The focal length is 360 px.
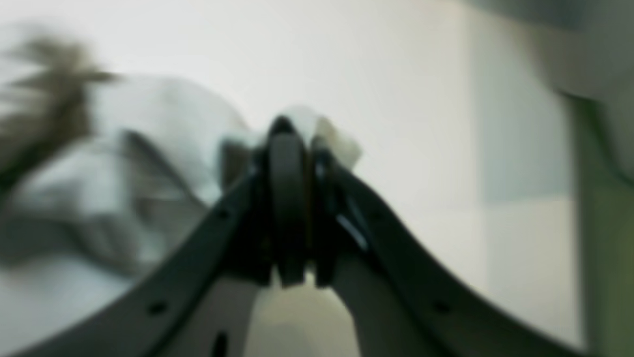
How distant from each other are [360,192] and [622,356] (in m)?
0.375

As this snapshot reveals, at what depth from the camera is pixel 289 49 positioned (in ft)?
1.236

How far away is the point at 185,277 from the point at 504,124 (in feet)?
1.341

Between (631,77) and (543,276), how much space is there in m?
0.249

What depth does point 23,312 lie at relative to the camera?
0.242m

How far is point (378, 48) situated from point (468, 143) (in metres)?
0.142

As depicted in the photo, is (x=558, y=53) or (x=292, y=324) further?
(x=558, y=53)

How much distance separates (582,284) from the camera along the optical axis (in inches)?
13.34

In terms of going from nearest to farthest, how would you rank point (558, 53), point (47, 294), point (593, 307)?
point (47, 294)
point (593, 307)
point (558, 53)

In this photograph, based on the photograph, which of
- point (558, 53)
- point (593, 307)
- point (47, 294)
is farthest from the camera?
point (558, 53)

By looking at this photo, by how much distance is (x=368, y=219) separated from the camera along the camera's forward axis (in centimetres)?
8.2

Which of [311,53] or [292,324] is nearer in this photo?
[292,324]

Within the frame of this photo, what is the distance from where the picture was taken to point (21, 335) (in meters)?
0.238

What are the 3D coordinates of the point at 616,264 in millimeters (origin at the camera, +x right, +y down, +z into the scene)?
(289, 83, 351)

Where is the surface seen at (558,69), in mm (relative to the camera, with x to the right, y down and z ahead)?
(293, -132, 446)

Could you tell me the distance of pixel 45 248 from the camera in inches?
9.51

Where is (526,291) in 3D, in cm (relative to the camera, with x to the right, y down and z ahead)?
(18.9, 10.2, 32.8)

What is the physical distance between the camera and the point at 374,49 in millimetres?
401

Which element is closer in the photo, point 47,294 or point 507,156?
point 47,294

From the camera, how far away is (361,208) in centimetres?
8.6

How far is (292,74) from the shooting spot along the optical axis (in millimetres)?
365

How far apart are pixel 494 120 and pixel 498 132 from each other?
0.051 feet

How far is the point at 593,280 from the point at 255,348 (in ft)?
1.042
